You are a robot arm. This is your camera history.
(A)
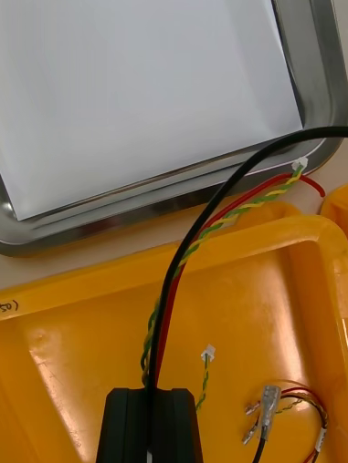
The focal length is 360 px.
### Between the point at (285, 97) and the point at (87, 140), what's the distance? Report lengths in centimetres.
13.5

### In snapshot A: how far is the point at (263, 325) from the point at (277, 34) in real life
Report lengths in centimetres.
20.8

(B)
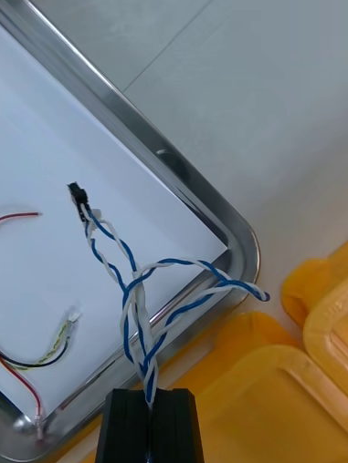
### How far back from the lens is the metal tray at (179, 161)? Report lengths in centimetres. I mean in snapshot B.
21.9

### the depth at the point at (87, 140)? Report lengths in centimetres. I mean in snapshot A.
24.7

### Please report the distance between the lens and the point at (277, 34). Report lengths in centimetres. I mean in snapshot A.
22.6

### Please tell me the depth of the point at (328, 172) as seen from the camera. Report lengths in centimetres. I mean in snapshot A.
25.4

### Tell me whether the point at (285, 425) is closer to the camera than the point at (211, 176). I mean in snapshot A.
No

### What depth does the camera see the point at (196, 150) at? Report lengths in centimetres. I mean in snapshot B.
25.0

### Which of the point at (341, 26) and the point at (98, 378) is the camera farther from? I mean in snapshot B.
point at (98, 378)

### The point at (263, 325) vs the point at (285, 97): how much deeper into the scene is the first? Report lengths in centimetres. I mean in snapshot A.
5.3

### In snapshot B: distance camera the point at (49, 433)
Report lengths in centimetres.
27.0

